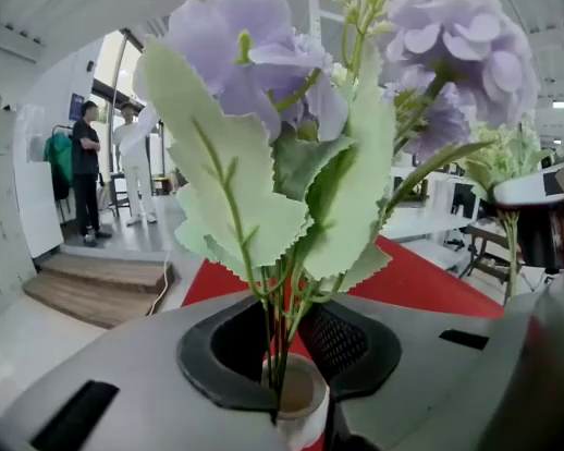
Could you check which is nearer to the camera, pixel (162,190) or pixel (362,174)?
pixel (362,174)

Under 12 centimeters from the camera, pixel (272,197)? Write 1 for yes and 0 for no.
1

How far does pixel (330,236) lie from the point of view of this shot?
7.7 centimeters

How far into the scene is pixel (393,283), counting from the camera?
30.2 centimeters

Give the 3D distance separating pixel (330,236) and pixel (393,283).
32.9 centimeters

